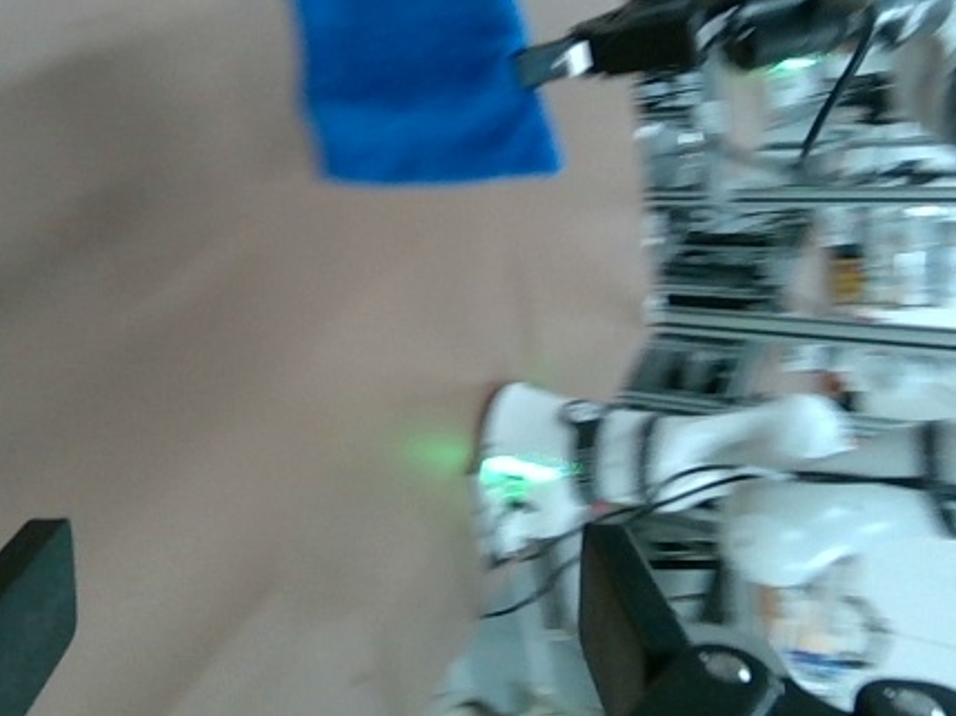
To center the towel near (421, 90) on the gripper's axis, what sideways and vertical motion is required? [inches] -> 1.3 right, 4.9 up
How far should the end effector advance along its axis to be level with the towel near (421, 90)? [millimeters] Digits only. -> 341
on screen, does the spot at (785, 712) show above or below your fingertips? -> below
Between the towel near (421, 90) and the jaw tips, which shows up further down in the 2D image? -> the jaw tips
